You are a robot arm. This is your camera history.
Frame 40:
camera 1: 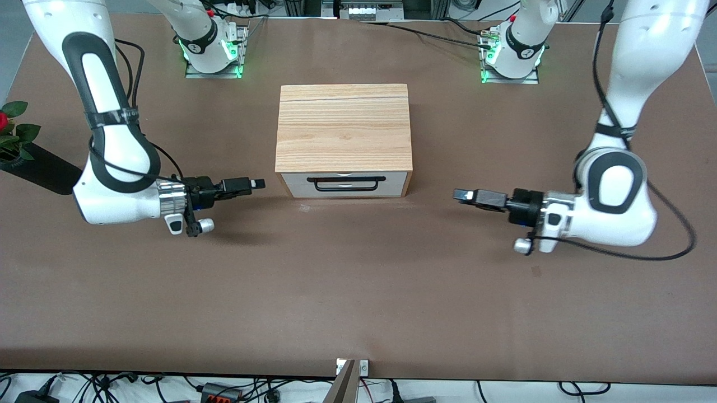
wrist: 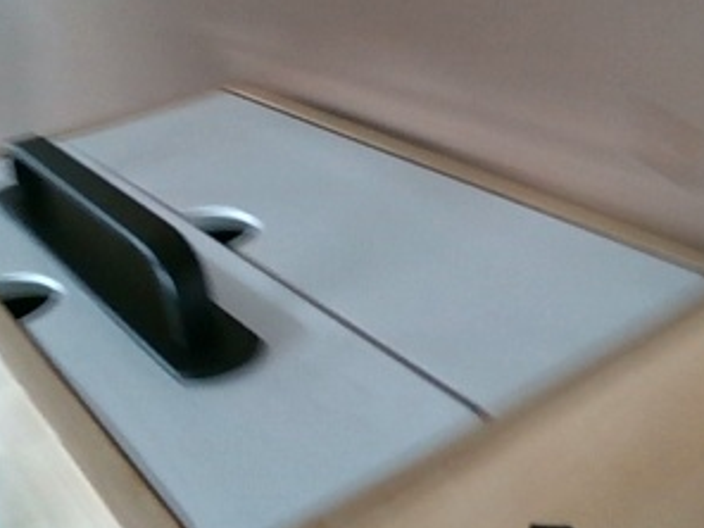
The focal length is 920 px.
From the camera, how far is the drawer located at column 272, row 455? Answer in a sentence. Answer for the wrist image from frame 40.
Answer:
The depth of the drawer located at column 272, row 455 is 0.229m.
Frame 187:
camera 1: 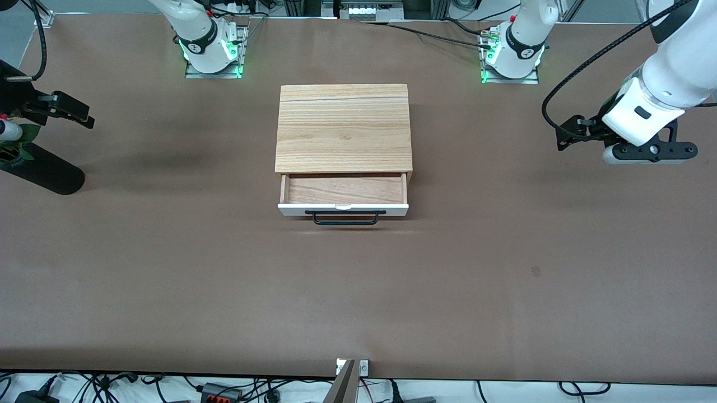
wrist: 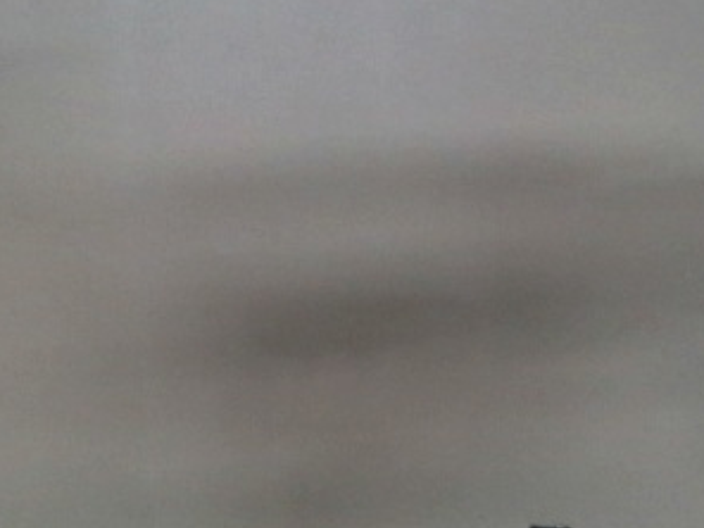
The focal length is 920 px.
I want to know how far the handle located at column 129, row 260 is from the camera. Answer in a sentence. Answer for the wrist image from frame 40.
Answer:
The distance between the lens and the handle located at column 129, row 260 is 0.291m.
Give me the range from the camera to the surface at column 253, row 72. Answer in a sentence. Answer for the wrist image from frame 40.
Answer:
Looking through the camera, the surface at column 253, row 72 is about 0.502m away.
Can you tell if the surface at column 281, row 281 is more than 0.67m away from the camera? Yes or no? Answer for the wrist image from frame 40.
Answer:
No.
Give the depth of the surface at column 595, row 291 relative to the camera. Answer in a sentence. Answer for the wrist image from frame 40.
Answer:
The picture puts the surface at column 595, row 291 at a depth of 0.282m.
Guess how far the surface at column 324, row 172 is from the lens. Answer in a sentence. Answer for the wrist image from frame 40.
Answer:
The surface at column 324, row 172 sits 0.384m from the camera.
